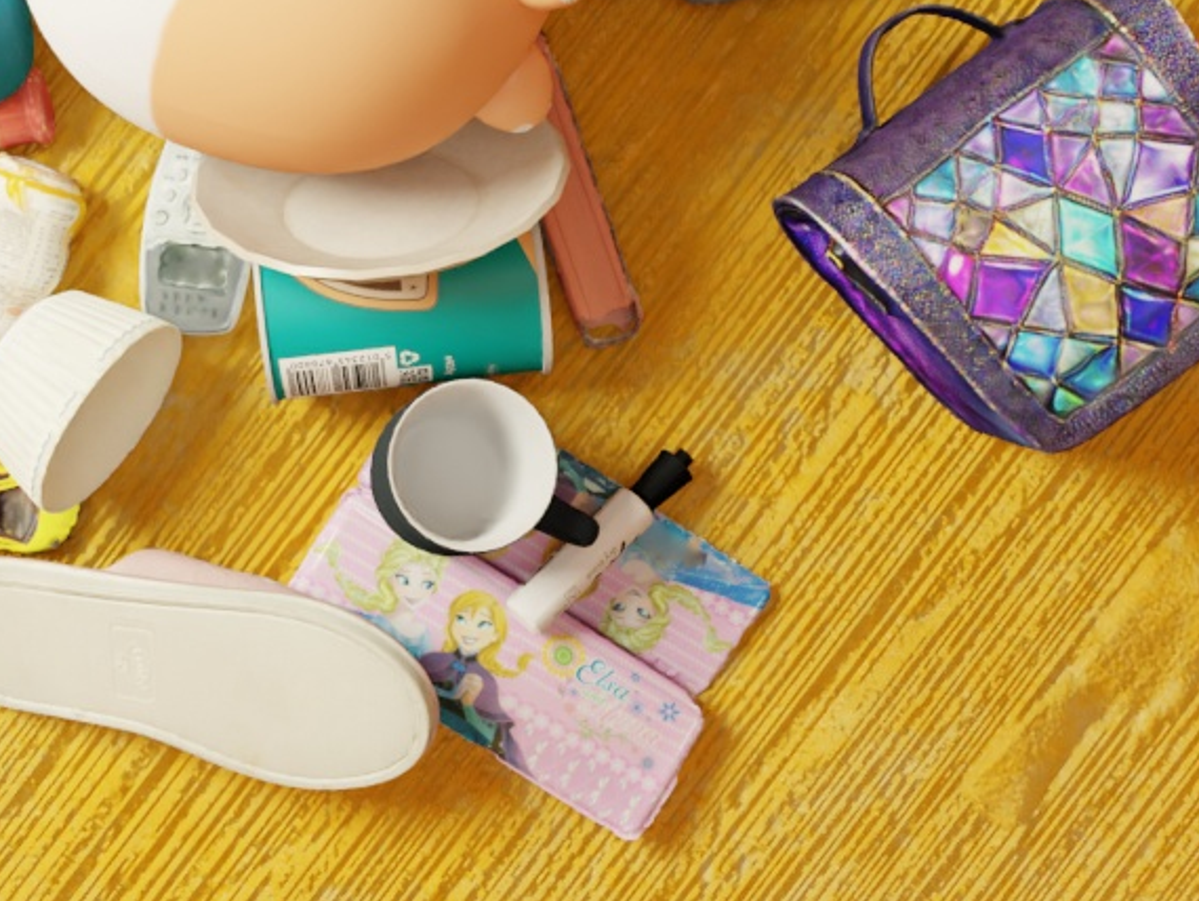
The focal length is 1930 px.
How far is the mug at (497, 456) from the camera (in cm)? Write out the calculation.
Edge pixels: (385, 522), (597, 523)
True span across the line of sight ≈ 10.8 cm
Span in the image = √((597 − 385)² + (523 − 522)²) = 212 px
Distance from the camera = focal length × true span ÷ span in the image = 1930 × 10.8 ÷ 212 = 98.3 cm
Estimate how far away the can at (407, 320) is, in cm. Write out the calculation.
Edge pixels: (259, 339), (550, 299)
True span across the line of sight ≈ 15.3 cm
Span in the image = √((550 − 259)² + (339 − 299)²) = 294 px
Distance from the camera = focal length × true span ÷ span in the image = 1930 × 15.3 ÷ 294 = 100.4 cm
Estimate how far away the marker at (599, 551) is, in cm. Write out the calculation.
Edge pixels: (677, 449), (515, 618)
True span across the line of sight ≈ 12.4 cm
Span in the image = √((677 − 515)² + (618 − 449)²) = 234 px
Distance from the camera = focal length × true span ÷ span in the image = 1930 × 12.4 ÷ 234 = 102.3 cm
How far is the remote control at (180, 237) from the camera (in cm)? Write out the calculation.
Edge pixels: (188, 149), (188, 335)
True span across the line of sight ≈ 10.0 cm
Span in the image = 335 − 149 = 186 px
Distance from the camera = focal length × true span ÷ span in the image = 1930 × 10.0 ÷ 186 = 103.8 cm
